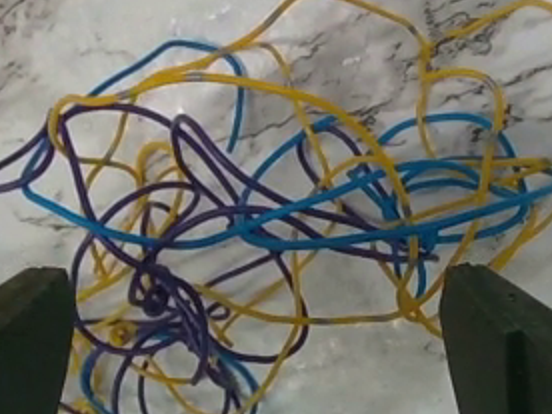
Checking pixel (173, 121) against pixel (511, 33), the one with less depth is pixel (511, 33).
The distance from the camera to pixel (505, 173) is 208mm.
From the viewpoint of this photo, pixel (263, 263) is 236mm away.
The distance of pixel (263, 263) from pixel (511, 33) is about 96mm.
The estimated depth of pixel (131, 83) from the camera is 238mm.
The estimated depth of pixel (441, 349) from the camera is 224mm.
